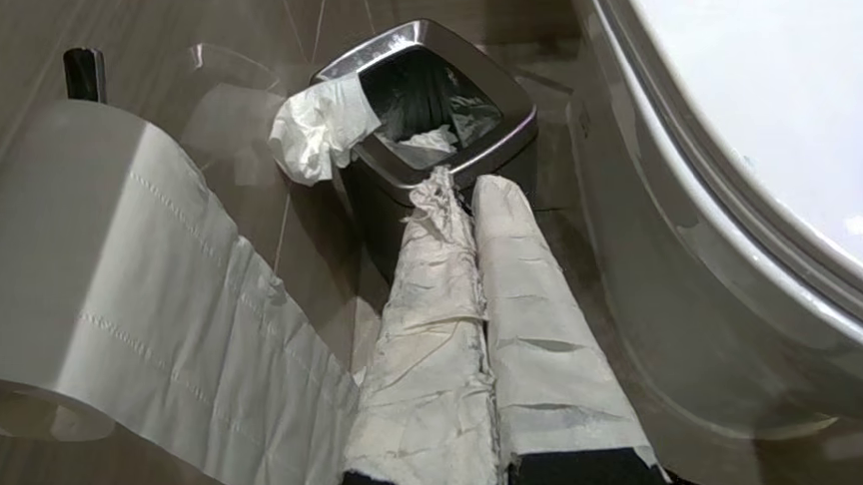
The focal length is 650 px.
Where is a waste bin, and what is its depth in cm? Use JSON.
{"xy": [451, 107], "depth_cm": 74.8}
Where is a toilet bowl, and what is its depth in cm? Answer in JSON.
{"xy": [807, 104], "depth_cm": 38.8}
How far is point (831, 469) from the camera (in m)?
0.68
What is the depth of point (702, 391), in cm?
71.1
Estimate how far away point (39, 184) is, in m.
0.21
